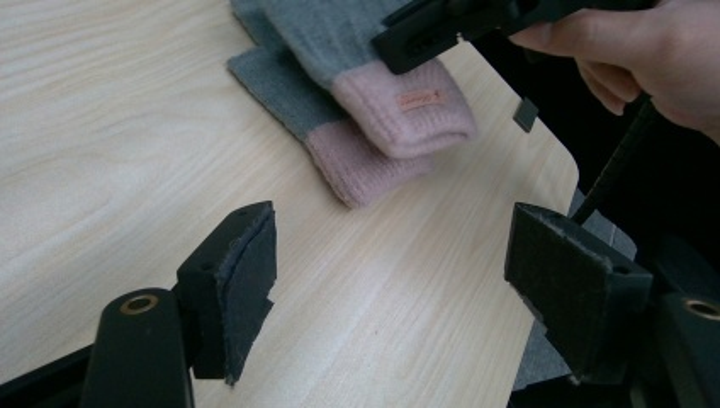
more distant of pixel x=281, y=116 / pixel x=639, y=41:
Pixel x=281, y=116.
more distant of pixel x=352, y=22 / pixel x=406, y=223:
Pixel x=406, y=223.
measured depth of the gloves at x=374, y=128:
0.19 m.
